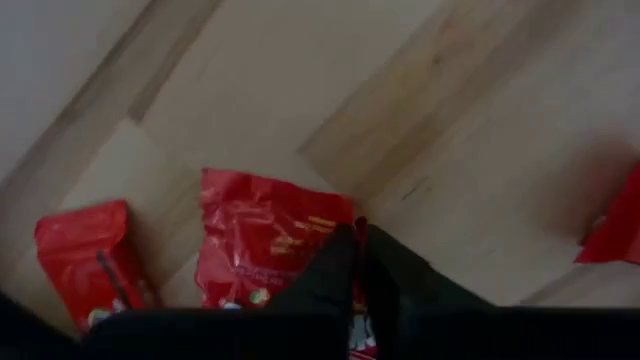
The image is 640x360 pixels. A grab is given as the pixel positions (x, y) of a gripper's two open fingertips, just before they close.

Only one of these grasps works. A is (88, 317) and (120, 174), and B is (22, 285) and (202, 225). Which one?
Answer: B

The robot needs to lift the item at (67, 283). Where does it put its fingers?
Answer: [[39, 276], [177, 234]]

